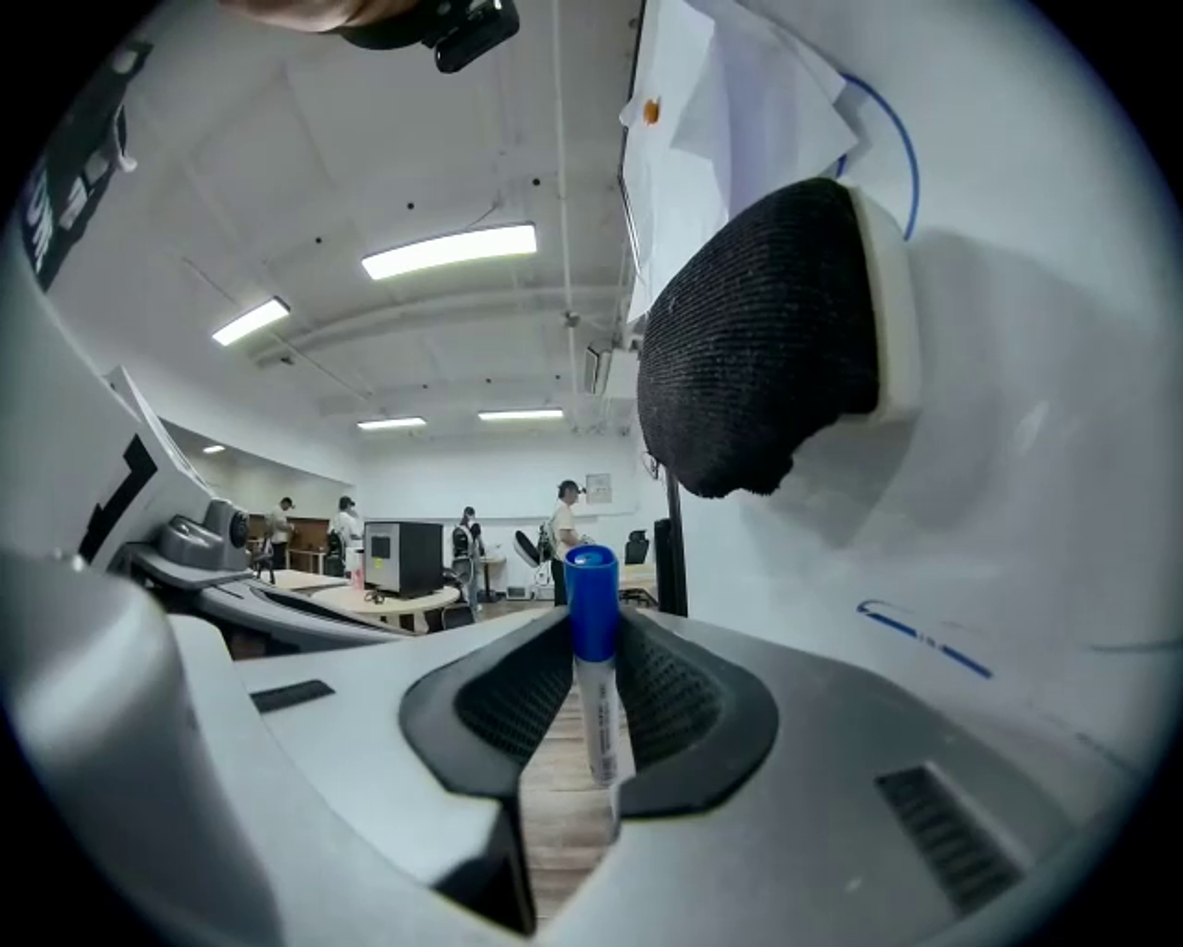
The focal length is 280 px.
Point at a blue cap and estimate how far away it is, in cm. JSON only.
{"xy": [594, 570], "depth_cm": 9.4}
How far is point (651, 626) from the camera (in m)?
0.086
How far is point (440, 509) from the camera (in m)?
4.338
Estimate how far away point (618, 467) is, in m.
4.824
